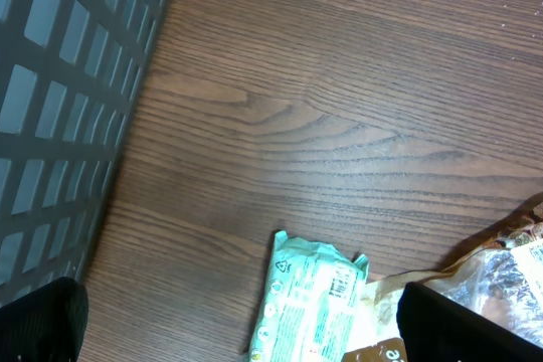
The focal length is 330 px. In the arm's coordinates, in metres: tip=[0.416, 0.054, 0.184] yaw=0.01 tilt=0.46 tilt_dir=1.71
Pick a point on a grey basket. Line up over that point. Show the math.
Grey basket: pixel (31, 65)
Spot straight below the gripper: (250, 221)
Error right in the picture ≈ -0.085 m
Error up in the picture ≈ 0.080 m
Picture right, in the arm's axes = (cos(yaw), sin(yaw)) = (cos(0.01), sin(0.01)) = (1.000, 0.010)
Picture up, in the arm's axes = (-sin(yaw), cos(yaw)) = (-0.010, 1.000)
Move = error right × picture right + error up × picture up = -0.085 × (1.000, 0.010) + 0.080 × (-0.010, 1.000) = (-0.086, 0.079) m
New position = tip + move = (0.416, 0.054) + (-0.086, 0.079) = (0.330, 0.133) m
Length of the move = √((-0.086)² + 0.079²) = 0.117 m
Already lined up (within 0.02 m)? 0.117 ≥ 0.02, so no
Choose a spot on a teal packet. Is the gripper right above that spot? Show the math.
Teal packet: pixel (315, 282)
Spot straight below the gripper: (250, 221)
Error right in the picture ≈ 0.052 m
Error up in the picture ≈ -0.045 m
Picture right, in the arm's axes = (cos(yaw), sin(yaw)) = (cos(0.01), sin(0.01)) = (1.000, 0.010)
Picture up, in the arm's axes = (-sin(yaw), cos(yaw)) = (-0.010, 1.000)
Move = error right × picture right + error up × picture up = 0.052 × (1.000, 0.010) + (-0.045) × (-0.010, 1.000) = (0.052, -0.044) m
New position = tip + move = (0.416, 0.054) + (0.052, -0.044) = (0.468, 0.010) m
Length of the move = √(0.052² + (-0.044)²) = 0.068 m
Lined up (within 0.02 m)? 0.068 ≥ 0.02, so no
